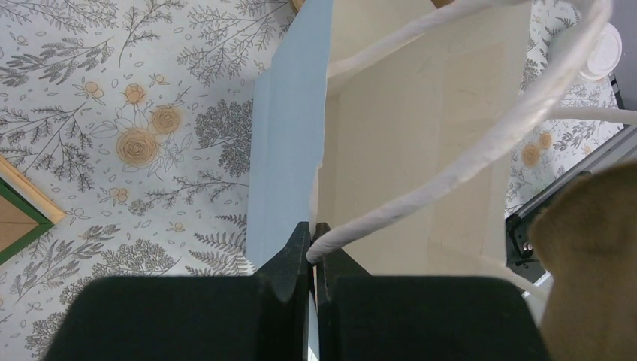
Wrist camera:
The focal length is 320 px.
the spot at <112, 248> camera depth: 33.3 cm
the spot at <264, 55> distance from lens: 37.5 cm
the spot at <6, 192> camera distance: 29.1 cm
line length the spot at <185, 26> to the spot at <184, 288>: 38.5 cm
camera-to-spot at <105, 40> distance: 32.3 cm
